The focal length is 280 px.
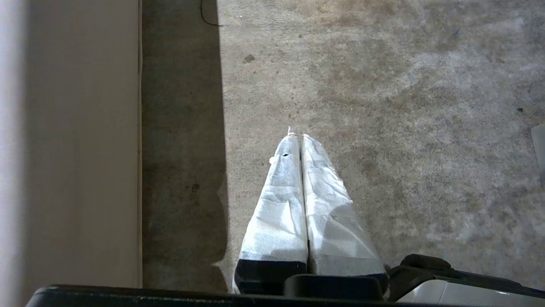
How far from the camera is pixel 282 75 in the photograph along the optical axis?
0.679 meters

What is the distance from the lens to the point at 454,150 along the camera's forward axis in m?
0.669

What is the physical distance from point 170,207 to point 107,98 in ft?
1.046

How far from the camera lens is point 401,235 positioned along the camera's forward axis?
2.081 ft

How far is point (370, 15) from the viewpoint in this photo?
28.09 inches

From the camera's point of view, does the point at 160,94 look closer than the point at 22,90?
No

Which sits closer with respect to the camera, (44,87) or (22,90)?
(22,90)

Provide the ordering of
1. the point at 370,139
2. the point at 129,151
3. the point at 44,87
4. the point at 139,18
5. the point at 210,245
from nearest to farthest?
the point at 44,87 → the point at 129,151 → the point at 139,18 → the point at 210,245 → the point at 370,139

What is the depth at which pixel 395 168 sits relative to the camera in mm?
656

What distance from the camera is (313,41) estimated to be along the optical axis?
696mm

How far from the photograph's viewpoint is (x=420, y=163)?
661mm

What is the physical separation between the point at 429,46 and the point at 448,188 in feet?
1.199

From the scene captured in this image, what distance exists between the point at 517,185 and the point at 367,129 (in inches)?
15.26

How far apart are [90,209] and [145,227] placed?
329 millimetres

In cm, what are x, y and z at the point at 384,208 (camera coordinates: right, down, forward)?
(26.0, 11.5, 64.2)

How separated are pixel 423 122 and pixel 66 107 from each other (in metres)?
0.704

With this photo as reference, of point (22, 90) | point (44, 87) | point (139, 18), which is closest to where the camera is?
point (22, 90)

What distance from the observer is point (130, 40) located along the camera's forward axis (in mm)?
452

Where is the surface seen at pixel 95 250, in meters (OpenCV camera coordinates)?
(-0.199, 0.103, 0.308)

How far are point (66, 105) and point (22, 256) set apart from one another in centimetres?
14.3

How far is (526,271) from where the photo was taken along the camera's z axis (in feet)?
2.084

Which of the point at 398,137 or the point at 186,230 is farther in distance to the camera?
the point at 398,137

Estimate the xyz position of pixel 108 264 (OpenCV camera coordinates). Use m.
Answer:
(-0.201, 0.128, 0.334)
